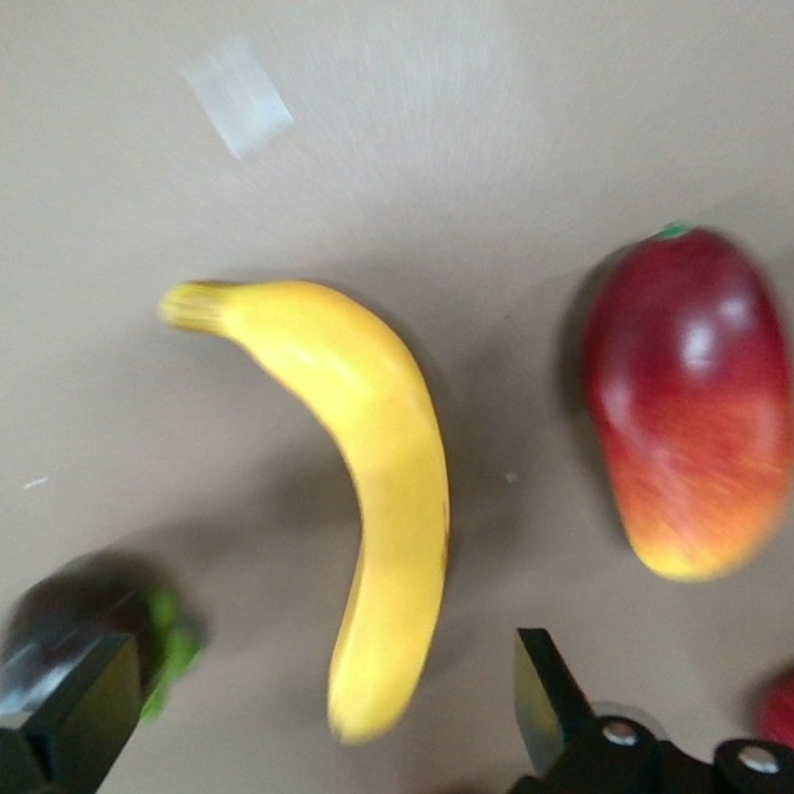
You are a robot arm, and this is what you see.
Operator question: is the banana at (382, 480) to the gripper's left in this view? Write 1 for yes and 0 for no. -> 0
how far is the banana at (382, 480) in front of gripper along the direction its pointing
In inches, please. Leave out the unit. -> 2.2
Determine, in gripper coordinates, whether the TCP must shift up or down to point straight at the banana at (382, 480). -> up
